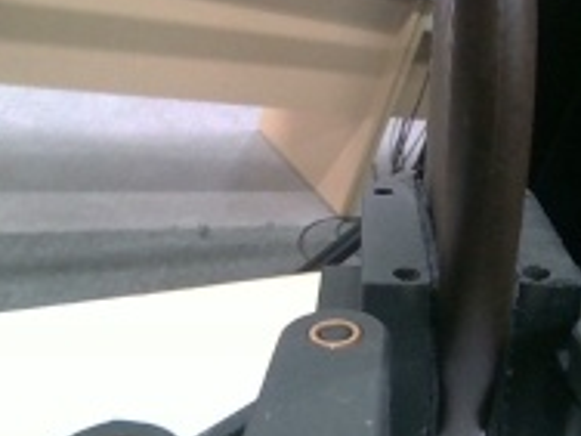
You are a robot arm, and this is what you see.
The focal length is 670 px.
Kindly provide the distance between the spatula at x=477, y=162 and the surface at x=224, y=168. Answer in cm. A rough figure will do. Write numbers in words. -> Two hundred three centimetres
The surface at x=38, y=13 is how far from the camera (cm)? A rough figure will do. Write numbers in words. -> One hundred thirty-six centimetres
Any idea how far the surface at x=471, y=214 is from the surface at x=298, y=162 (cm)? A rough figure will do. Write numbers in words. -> Two hundred nine centimetres
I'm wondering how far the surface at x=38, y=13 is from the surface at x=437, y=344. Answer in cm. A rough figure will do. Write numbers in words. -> One hundred forty-three centimetres
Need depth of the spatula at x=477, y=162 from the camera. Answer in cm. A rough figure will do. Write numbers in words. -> Seven centimetres
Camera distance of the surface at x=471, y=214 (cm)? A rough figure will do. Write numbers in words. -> Seven centimetres
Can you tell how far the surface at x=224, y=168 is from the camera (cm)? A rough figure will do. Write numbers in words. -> Two hundred nine centimetres
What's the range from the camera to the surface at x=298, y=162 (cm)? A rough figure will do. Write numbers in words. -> Two hundred sixteen centimetres
